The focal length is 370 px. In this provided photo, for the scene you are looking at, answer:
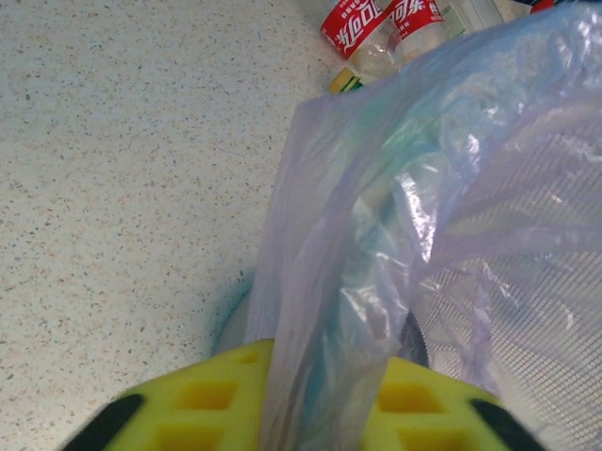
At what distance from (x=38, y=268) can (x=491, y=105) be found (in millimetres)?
327

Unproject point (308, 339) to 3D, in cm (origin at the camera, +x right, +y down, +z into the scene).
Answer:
(0.1, 2.1, 6.7)

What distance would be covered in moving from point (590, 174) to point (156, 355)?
0.315 metres

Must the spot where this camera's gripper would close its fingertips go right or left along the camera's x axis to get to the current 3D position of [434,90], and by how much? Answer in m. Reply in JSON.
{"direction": "right", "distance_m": 0.028}

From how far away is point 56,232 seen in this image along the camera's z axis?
0.293 m

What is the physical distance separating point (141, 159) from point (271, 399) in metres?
0.309

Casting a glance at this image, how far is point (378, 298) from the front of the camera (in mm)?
64

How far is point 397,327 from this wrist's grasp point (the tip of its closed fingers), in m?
0.036

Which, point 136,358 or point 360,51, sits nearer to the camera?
point 136,358

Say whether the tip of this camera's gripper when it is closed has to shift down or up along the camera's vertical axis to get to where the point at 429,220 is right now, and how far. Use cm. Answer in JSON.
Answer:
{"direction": "up", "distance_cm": 3.5}

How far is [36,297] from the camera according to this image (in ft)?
0.918

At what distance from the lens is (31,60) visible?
0.310m

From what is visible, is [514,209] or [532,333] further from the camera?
[532,333]

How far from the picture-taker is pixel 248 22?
0.395 m

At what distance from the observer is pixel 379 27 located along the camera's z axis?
385 mm

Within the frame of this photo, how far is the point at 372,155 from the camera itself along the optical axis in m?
0.081

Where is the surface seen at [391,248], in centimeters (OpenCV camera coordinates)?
(1.6, 0.4, 6.6)

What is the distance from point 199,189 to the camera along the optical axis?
1.121ft

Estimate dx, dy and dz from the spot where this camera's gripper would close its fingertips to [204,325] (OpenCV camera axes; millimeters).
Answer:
(-86, 54, 228)

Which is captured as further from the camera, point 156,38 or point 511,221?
point 156,38

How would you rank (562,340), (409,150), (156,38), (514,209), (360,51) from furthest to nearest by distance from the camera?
(360,51)
(156,38)
(562,340)
(514,209)
(409,150)

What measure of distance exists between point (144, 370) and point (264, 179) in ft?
0.658

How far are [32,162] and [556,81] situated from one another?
35.1cm

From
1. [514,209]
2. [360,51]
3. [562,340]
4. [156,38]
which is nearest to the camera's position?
[514,209]

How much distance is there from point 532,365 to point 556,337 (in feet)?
0.087

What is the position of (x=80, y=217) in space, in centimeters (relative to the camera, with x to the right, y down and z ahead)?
(-18.3, -0.6, 30.1)

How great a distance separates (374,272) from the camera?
6.5 cm
